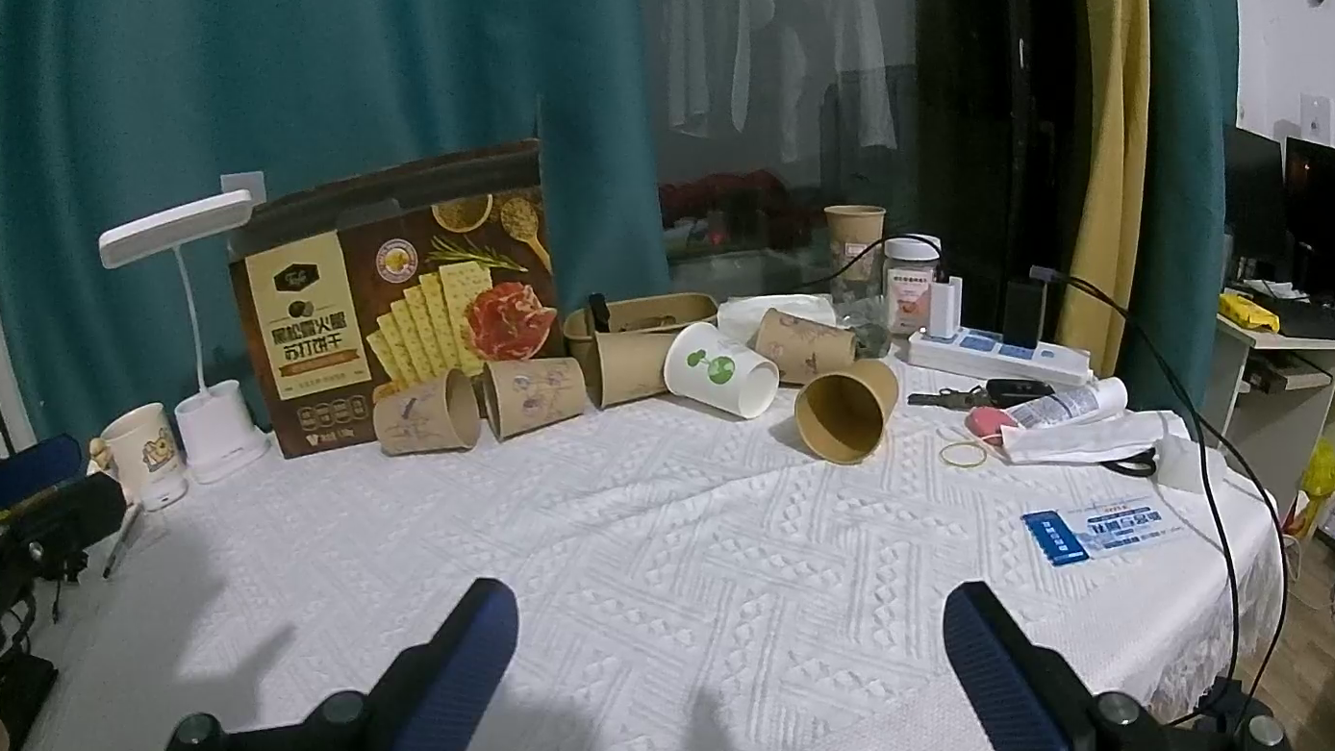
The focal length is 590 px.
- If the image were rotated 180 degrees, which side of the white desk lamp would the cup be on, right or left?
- left
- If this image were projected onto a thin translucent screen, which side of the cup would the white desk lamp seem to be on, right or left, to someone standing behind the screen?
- right
